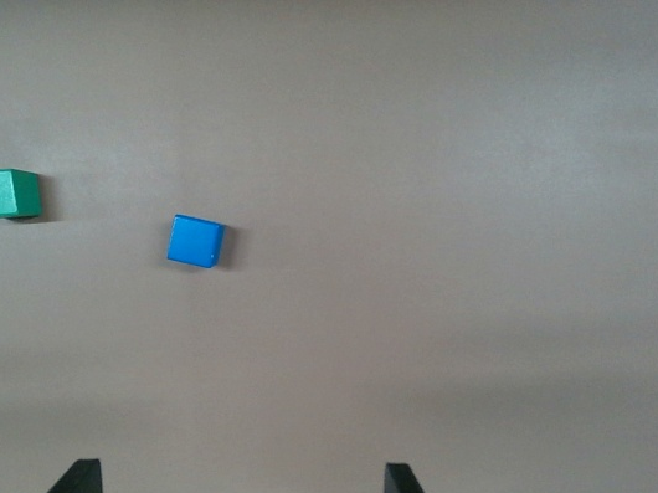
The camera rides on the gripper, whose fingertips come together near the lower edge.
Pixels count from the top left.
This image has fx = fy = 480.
Input: how much sideways and how much vertical for the gripper to target the blue block at (195, 242)
I need it in inches. Tell me briefly.
Output: Translate 3.0 inches left and 3.1 inches up.
Input: How far past the fingertips, in the pointing direction, is the blue block at (195, 242)? I need it in inches. Tell me briefly.
Output: Around 14.4 inches to go.
